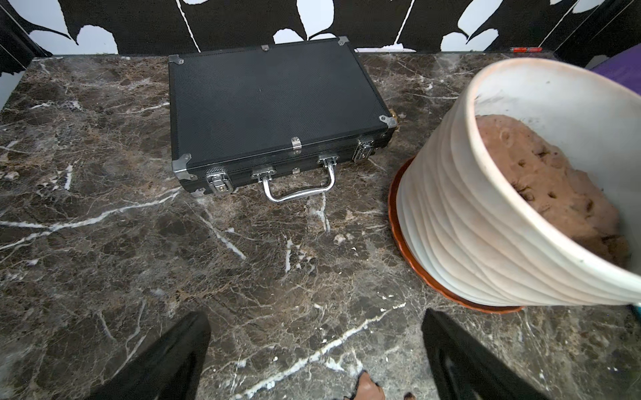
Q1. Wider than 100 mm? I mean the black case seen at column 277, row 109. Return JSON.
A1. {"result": true}

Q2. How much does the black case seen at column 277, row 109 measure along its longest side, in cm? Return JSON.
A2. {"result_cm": 29.1}

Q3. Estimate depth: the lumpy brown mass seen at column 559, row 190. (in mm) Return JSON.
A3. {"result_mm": 219}

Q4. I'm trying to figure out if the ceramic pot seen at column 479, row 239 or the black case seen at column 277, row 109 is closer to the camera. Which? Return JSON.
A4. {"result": "ceramic pot"}

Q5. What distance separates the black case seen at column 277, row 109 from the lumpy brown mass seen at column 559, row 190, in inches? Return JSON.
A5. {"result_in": 12.8}

